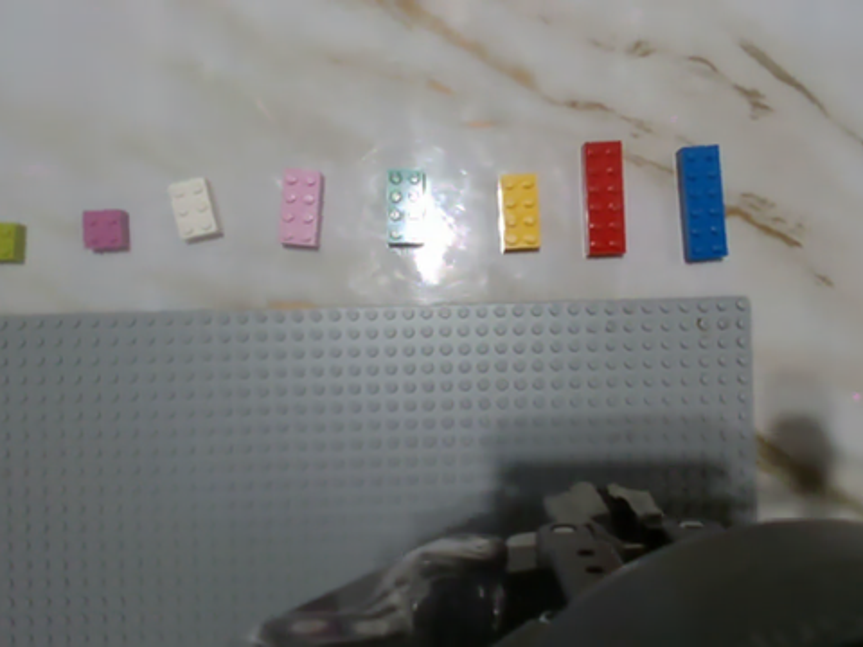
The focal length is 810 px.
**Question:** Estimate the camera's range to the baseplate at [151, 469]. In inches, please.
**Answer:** Its depth is about 13.7 inches.

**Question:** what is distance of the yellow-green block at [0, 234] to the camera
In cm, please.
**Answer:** Close to 34.7 centimetres.

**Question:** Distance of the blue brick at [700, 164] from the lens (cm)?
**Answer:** 34.5 centimetres or so.

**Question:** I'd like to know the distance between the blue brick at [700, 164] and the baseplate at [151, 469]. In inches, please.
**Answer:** roughly 10.5 inches

